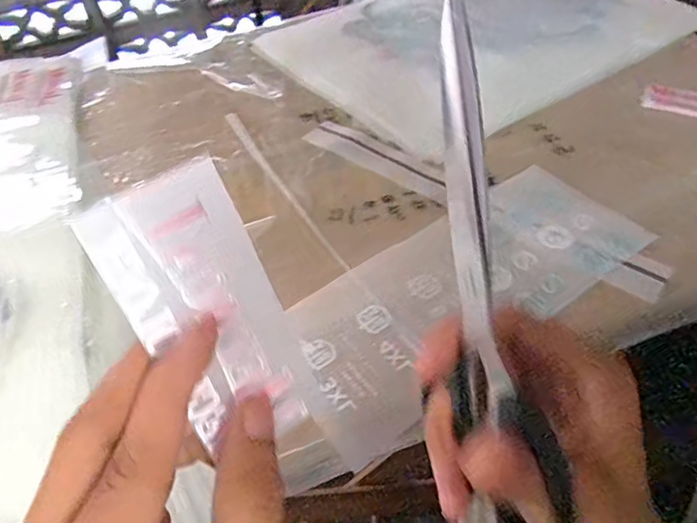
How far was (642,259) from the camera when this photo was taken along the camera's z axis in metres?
0.382

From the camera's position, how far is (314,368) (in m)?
0.335

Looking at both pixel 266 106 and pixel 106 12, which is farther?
pixel 106 12

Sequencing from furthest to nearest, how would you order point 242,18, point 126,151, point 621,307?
point 242,18 > point 126,151 > point 621,307

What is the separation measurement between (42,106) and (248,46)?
0.798 ft

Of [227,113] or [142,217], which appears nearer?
[142,217]

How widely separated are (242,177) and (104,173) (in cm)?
13.0

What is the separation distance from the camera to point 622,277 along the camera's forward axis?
37.1 centimetres

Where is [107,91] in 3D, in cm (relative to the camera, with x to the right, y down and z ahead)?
(-26.9, -19.0, 57.2)

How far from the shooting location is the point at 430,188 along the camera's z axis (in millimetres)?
447

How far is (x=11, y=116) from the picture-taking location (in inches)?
21.03

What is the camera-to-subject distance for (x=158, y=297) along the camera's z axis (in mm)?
148

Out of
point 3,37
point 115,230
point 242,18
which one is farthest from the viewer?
point 242,18

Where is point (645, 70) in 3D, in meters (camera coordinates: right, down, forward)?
(0.351, -0.227, 0.645)

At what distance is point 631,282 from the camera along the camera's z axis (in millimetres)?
367

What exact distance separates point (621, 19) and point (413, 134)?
330mm

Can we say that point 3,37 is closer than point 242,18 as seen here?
Yes

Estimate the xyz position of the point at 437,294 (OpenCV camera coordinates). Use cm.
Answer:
(6.1, 2.3, 37.0)

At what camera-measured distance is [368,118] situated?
1.692ft

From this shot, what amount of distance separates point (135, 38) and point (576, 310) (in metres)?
2.287

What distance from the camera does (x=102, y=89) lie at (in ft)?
1.887

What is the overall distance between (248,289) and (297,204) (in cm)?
28.4

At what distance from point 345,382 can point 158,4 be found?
2.219 meters
